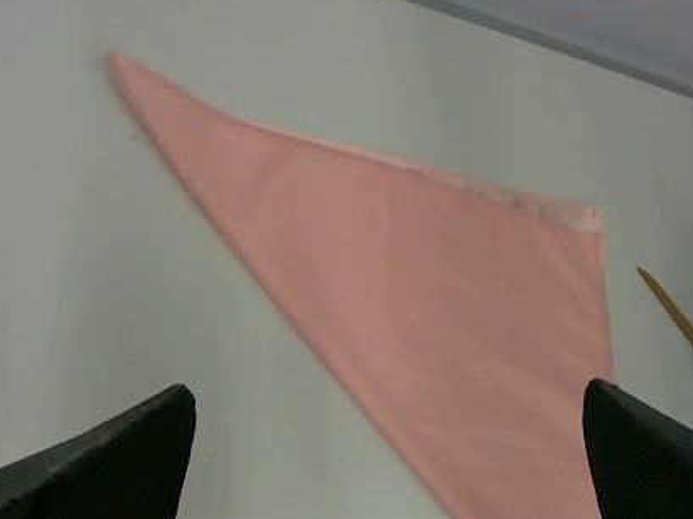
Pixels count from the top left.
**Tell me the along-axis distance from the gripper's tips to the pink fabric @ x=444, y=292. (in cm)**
about 28.4 cm

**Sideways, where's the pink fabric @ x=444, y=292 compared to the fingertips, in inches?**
right: 1.9 in

